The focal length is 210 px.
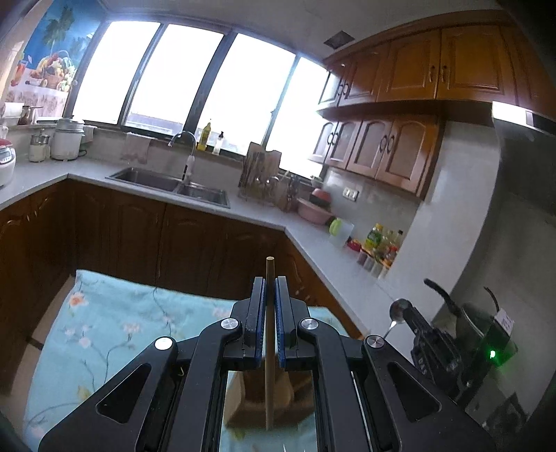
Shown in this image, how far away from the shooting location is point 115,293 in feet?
1.37

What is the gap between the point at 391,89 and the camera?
2.691ft

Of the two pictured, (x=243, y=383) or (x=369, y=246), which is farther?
(x=369, y=246)

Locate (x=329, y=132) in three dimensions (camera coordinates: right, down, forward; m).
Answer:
(0.500, -0.772, 1.563)

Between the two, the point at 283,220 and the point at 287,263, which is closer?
the point at 287,263

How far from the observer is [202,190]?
1456mm

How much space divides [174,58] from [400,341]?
2.36m

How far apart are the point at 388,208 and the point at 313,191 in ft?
2.15

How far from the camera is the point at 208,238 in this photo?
1227 mm

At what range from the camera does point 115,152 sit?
1328mm

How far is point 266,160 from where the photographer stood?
1.53 meters

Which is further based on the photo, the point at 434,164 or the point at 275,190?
the point at 275,190

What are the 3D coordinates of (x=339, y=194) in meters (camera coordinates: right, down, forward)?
(0.621, -0.292, 1.767)

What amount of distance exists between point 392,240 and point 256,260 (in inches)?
33.68

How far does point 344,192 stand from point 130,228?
160.8cm

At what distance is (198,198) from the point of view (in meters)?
1.23

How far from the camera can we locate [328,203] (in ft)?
5.61

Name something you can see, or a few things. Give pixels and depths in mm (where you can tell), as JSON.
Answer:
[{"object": "wooden chopstick", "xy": [269, 334]}, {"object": "floral tablecloth", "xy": [104, 334], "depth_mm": 306}, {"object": "wooden holder", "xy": [268, 393]}]
